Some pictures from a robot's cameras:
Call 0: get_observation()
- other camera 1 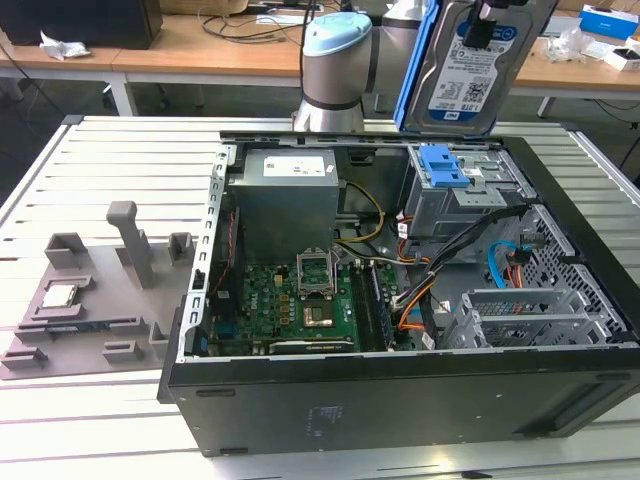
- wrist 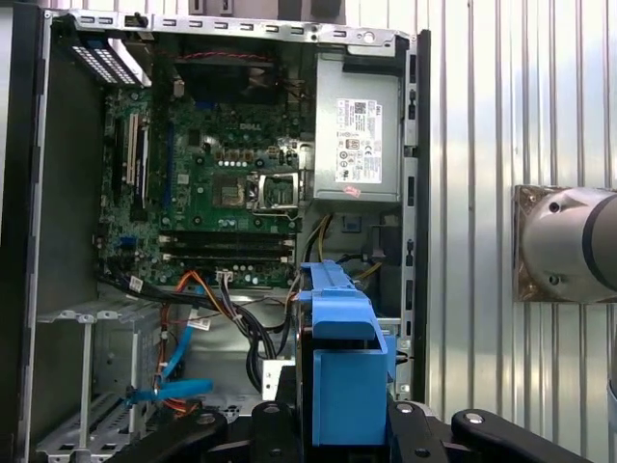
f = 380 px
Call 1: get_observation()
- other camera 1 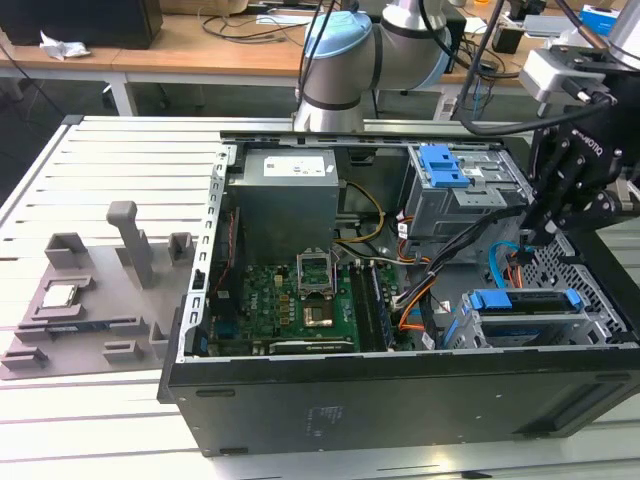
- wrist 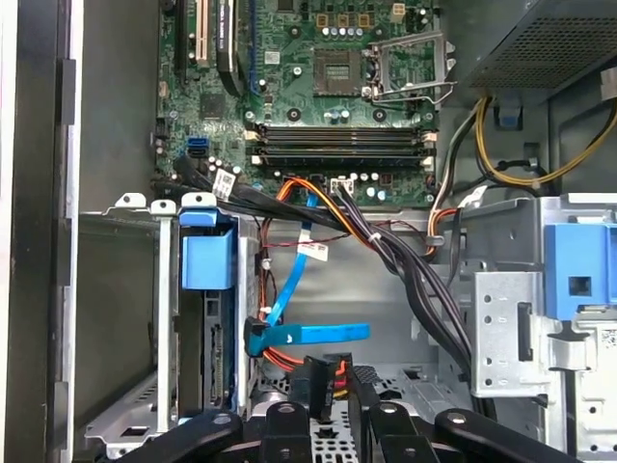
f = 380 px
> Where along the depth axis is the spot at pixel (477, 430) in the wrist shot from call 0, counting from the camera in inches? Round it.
That's 4in.
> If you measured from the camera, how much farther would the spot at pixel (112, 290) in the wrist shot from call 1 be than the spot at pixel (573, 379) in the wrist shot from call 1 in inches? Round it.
Looks like 3in.
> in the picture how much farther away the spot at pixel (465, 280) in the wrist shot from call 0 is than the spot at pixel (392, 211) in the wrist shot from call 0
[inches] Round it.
Approximately 6in.
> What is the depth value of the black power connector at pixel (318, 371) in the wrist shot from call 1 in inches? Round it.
Somewhere near 6in.
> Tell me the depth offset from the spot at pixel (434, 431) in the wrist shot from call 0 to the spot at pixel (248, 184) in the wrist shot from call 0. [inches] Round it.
It's 15in farther away.
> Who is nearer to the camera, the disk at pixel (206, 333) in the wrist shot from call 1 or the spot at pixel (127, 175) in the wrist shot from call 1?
The disk at pixel (206, 333) in the wrist shot from call 1 is nearer the lens.
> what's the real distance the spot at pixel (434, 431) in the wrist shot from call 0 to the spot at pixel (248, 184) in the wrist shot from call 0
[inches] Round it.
Just about 16in.
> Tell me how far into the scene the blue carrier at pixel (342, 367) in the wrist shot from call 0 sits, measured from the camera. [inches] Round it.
4in, roughly.
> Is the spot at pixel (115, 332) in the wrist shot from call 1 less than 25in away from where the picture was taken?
Yes.
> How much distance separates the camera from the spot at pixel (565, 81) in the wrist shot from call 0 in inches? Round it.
21in from the camera.
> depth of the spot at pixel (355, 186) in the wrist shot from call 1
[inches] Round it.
It's roughly 13in from the lens.
